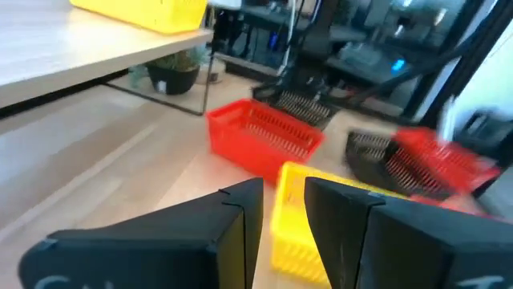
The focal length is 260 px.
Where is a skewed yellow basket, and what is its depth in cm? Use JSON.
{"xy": [294, 258], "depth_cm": 22.8}
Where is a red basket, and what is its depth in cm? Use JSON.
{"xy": [253, 148], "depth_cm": 34.7}
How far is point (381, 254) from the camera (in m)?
0.056
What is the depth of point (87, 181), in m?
0.282
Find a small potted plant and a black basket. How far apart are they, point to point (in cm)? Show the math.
Small potted plant: pixel (173, 69), depth: about 49.6 cm
Black basket: pixel (314, 112), depth: about 55.8 cm
Gap across the image: about 29.3 cm
Depth gap = 55.8 - 49.6 = 6.2 cm
Distance = sqrt(gap across the image^2 + depth gap^2) = sqrt(29.3^2 + 6.2^2) = 29.9 cm
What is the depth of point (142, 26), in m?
0.309
